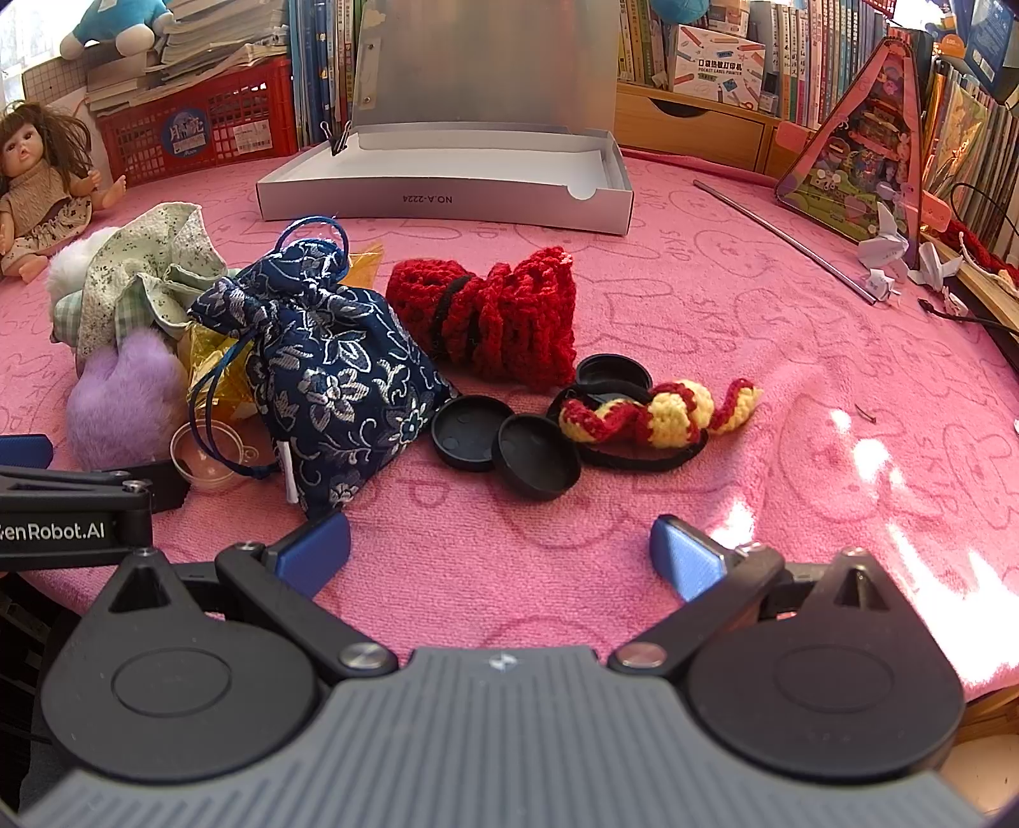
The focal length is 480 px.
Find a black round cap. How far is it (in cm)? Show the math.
Pixel: (535, 458)
Opposite edges: (504, 421), (565, 491)
Apparent size = √((565 - 504)² + (491 - 421)²) = 93 px
Actual size ≈ 3.4 cm
Depth = focal length × actual size / apparent size = 480 × 3.4 / 93 = 17.5 cm
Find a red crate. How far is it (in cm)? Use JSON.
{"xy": [239, 116], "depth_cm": 48.8}
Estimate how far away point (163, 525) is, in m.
0.147
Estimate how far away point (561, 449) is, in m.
0.176
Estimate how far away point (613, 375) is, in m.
0.205
